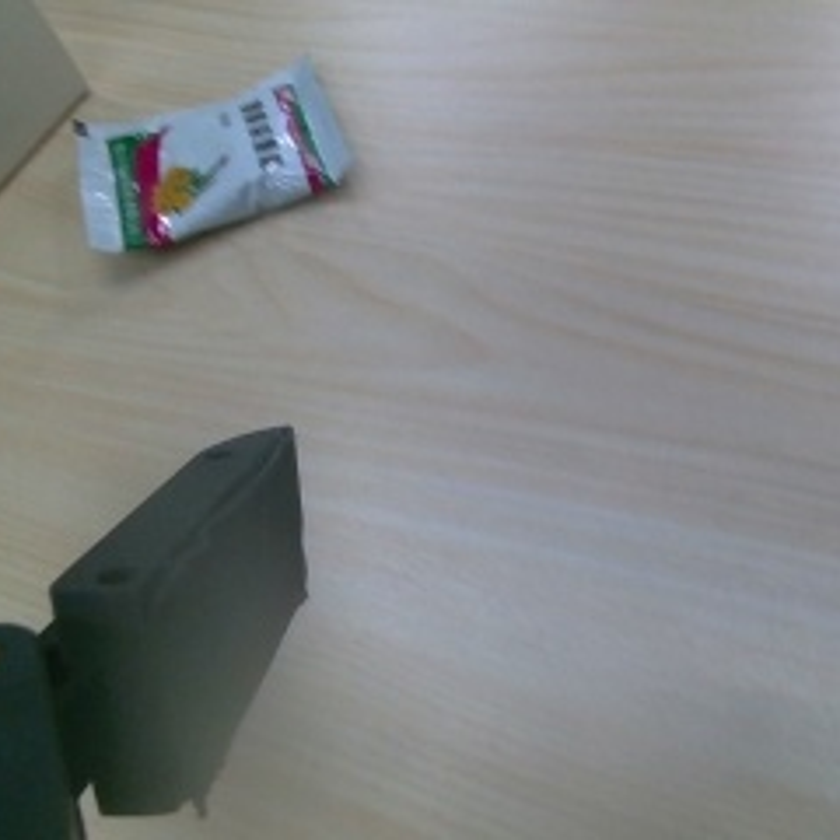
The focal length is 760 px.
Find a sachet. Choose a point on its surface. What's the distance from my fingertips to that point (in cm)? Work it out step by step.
Where the fingertips would meet: pixel (584, 463), depth ≈ 11.2 cm
Sachet: pixel (204, 159), depth ≈ 23.8 cm
Ahead = object depth - fingertip depth = 23.8 - 11.2 = 12.6 cm
Right of the fingertips ≈ -10.9 cm
Down from the fingertips ≈ -8.8 cm
Distance = √(ahead² + right² + down²) = √(12.6² + (-10.9)² + (-8.8)²) = 18.8 cm
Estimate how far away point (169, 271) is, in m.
0.223
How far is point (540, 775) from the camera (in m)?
0.147
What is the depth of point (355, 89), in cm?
26.1
